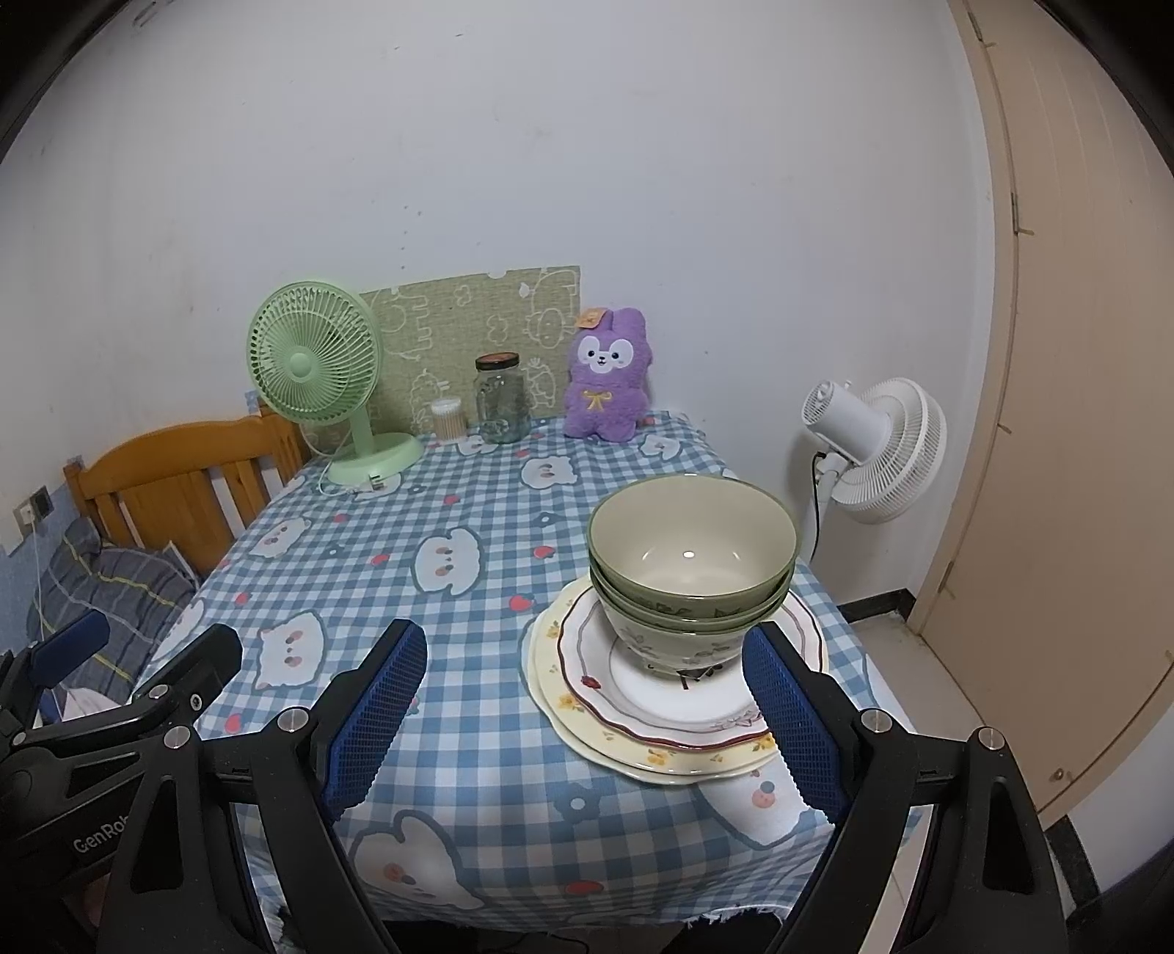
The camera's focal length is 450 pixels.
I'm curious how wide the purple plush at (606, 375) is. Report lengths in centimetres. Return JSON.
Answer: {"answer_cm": 12.3}
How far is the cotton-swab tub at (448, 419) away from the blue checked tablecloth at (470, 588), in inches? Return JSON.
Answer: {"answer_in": 15.3}
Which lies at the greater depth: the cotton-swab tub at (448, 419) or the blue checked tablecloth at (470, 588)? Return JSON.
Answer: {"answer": "cotton-swab tub"}
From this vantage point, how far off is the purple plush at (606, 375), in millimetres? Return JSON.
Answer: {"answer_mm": 679}
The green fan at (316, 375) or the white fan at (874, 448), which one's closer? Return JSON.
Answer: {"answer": "green fan"}
